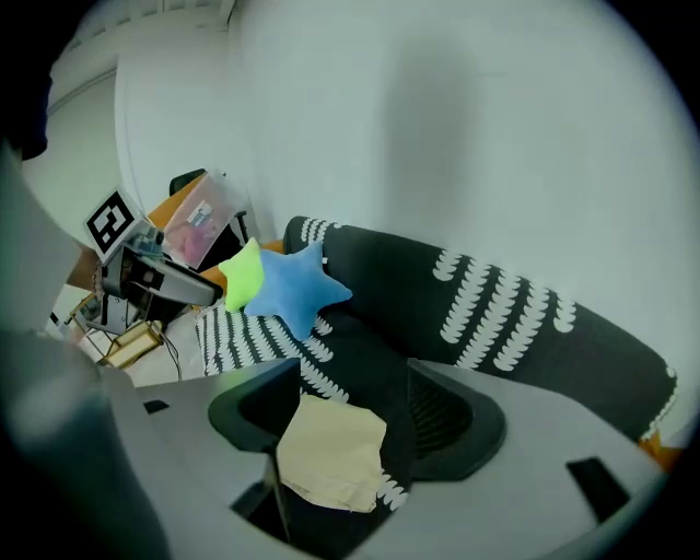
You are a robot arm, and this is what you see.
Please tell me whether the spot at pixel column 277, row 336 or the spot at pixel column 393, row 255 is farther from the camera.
The spot at pixel column 277, row 336
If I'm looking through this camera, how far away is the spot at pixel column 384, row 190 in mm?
Roughly 400 mm
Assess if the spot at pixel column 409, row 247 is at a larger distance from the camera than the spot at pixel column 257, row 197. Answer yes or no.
No
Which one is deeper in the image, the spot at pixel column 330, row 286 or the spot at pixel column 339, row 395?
The spot at pixel column 330, row 286
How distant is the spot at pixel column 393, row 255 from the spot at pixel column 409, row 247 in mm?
Roughly 47 mm
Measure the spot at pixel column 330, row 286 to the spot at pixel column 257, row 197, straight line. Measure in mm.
Roughly 1157 mm
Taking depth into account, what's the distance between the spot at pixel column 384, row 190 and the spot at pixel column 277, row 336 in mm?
Roughly 526 mm
